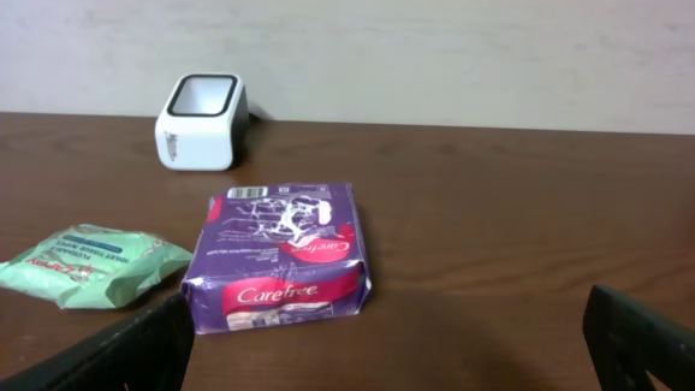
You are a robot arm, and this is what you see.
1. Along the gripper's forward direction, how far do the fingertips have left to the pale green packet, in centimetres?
16
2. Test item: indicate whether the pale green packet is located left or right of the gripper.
left
